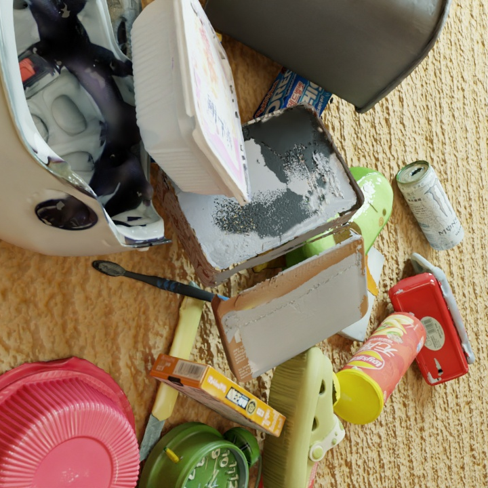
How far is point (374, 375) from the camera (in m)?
0.80
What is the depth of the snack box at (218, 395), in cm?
66.3
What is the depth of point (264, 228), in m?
0.58
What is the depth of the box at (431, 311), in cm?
98.7
